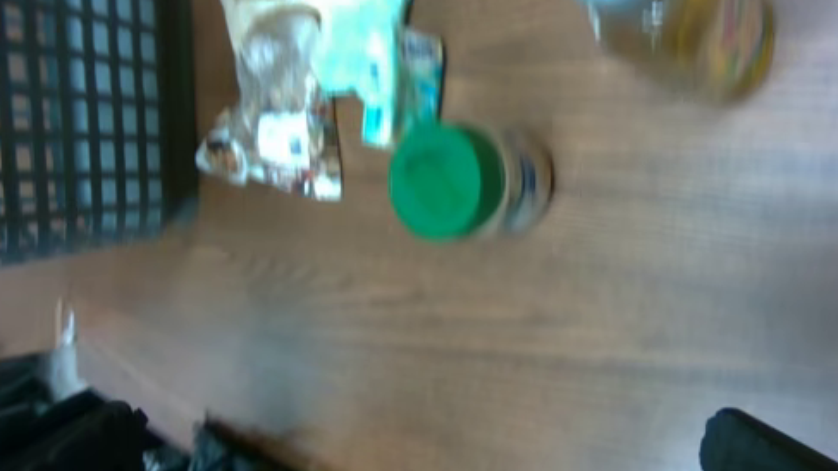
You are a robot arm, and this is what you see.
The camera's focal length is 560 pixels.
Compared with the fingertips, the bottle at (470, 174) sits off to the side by sixteen millimetres right.
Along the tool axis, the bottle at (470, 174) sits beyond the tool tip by two hundred five millimetres.
